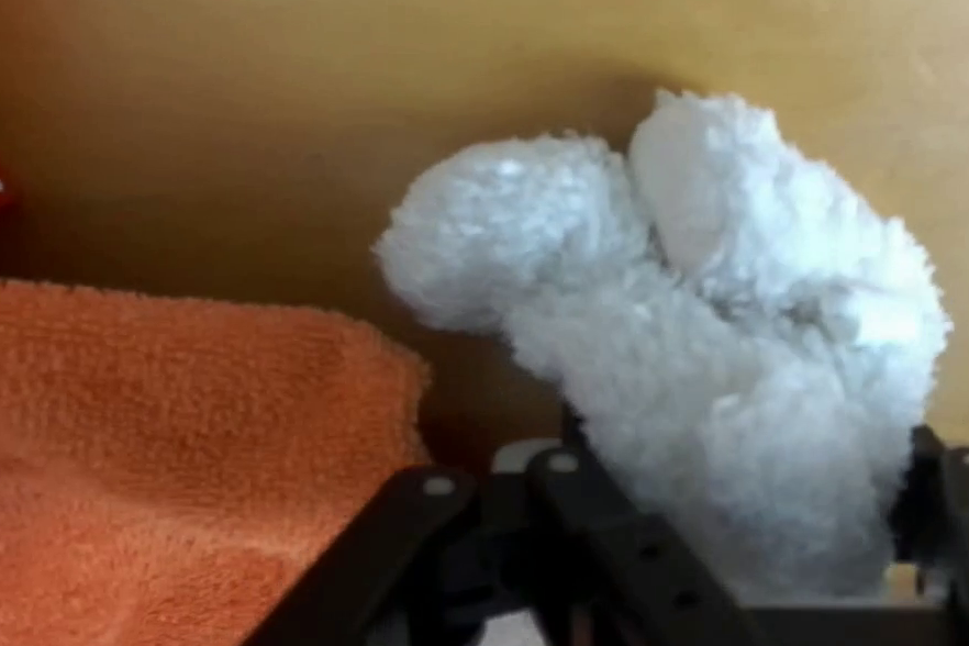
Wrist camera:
Question: Which side border of the image, right or left, has less space between it and the white fluffy toy?
Answer: right

Question: In a list sorted by decreasing x-coordinate, would an object exactly at the image centre come after or before the white fluffy toy?
Answer: after

